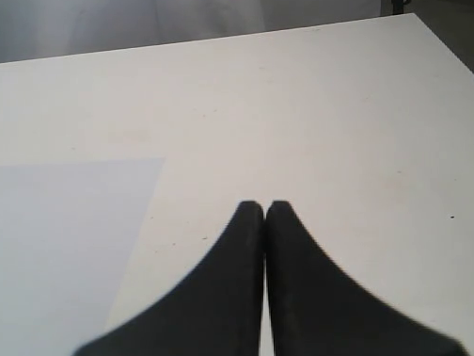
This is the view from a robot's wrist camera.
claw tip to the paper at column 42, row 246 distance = 297mm.
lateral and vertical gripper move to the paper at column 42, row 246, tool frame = Left by 165mm, down by 134mm.
